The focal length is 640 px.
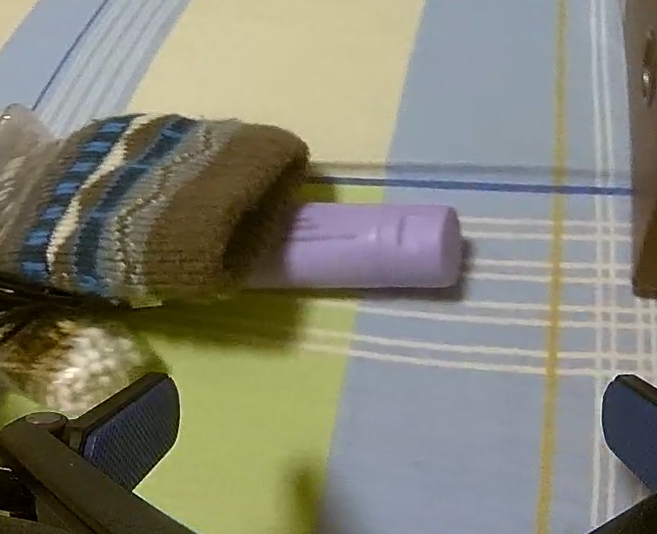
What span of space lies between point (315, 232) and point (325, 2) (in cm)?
16.3

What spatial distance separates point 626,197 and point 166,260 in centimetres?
16.9

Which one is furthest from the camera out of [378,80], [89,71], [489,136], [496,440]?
[89,71]

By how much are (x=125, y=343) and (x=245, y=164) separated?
7.8 centimetres

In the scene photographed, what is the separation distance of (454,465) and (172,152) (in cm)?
15.0

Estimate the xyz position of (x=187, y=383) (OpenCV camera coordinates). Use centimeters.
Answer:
(-5.3, 4.4, 23.7)

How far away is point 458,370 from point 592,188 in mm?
90

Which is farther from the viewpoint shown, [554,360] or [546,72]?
[546,72]

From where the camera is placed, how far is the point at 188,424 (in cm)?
22.8

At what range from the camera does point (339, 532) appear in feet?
0.643

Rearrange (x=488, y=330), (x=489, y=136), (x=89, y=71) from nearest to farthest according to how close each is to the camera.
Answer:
(x=488, y=330), (x=489, y=136), (x=89, y=71)

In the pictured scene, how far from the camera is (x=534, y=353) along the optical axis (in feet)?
0.693

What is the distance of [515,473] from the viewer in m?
0.192

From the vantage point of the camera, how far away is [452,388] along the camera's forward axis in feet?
0.696

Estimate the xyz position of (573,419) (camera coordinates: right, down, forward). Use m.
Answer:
(0.078, 0.050, 0.196)

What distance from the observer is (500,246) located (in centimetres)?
23.4

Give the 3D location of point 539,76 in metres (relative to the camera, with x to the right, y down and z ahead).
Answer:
(0.093, -0.085, 0.271)

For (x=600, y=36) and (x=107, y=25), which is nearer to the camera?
(x=600, y=36)

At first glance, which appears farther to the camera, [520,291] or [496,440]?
[520,291]

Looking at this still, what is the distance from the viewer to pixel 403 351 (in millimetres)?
223

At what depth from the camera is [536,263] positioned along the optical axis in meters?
0.227

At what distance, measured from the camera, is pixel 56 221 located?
22.7 cm

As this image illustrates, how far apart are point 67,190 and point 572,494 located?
209 mm
